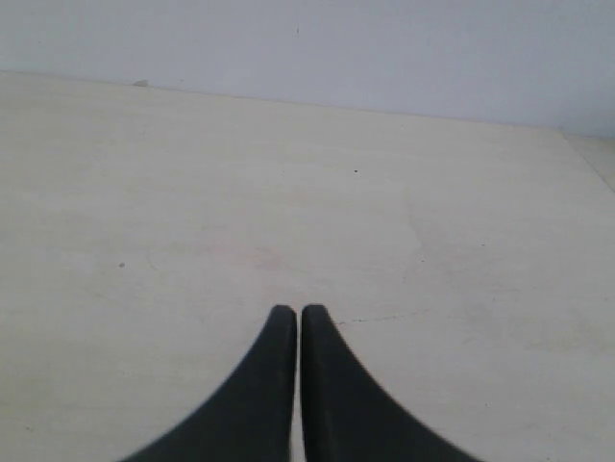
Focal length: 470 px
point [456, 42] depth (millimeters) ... 618
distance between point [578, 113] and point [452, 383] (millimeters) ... 526
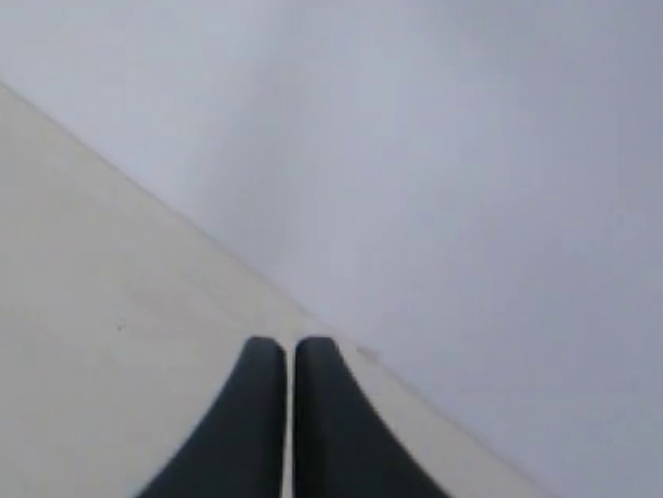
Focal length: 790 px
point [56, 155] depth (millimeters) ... 760
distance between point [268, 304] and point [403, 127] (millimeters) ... 210
